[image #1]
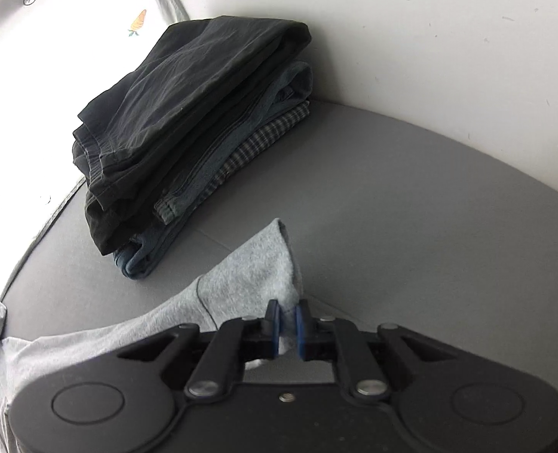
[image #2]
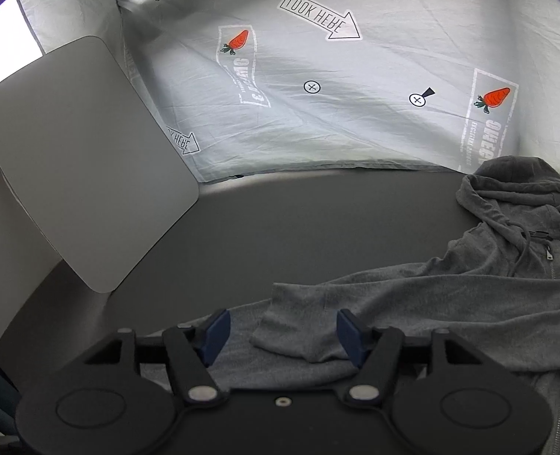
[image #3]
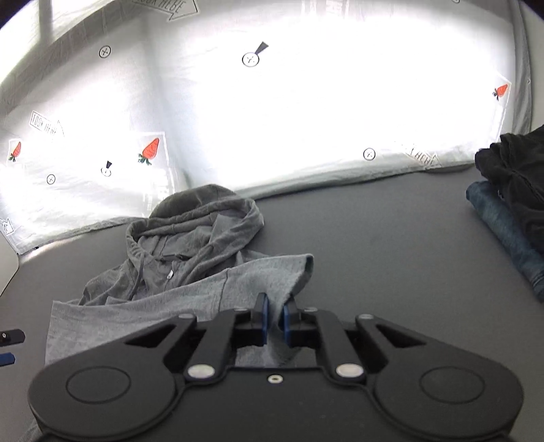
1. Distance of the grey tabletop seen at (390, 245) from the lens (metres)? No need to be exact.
0.35 metres
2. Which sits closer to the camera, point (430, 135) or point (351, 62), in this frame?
point (351, 62)
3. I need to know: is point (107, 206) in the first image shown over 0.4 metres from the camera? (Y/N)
N
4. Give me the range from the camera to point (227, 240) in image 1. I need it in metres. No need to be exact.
0.28 metres
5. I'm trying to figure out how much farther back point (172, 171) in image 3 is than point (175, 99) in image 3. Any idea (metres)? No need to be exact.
0.11 metres
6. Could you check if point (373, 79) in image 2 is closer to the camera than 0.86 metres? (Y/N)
Y
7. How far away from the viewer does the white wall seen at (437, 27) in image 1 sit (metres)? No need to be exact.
0.17 metres
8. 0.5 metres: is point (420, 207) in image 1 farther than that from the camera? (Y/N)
N
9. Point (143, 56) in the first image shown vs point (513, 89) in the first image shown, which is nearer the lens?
point (513, 89) in the first image shown
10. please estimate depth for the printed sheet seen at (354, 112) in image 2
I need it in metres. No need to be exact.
0.47 metres
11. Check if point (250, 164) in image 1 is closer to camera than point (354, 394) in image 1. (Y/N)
N
